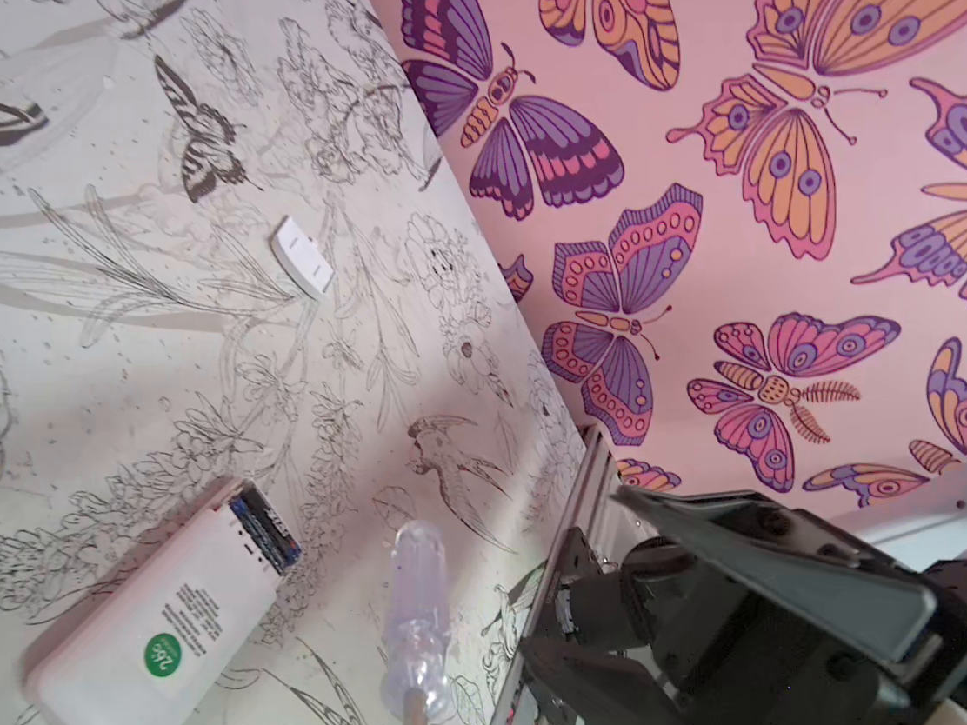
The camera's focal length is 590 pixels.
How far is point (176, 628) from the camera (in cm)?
24.2
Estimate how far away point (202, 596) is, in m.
0.254
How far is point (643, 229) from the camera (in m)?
0.659
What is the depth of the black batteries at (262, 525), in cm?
28.8
